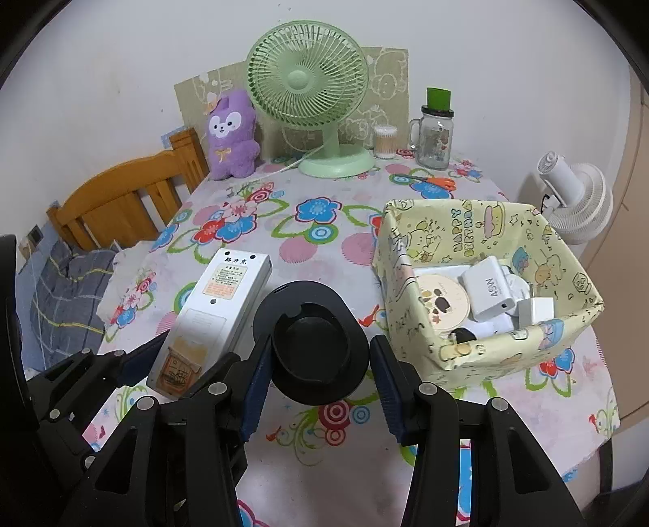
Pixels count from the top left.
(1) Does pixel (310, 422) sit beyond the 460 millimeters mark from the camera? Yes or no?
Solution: No
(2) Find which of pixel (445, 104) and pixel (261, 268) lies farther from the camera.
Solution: Pixel (445, 104)
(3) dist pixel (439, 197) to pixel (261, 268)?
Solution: 368 millimeters
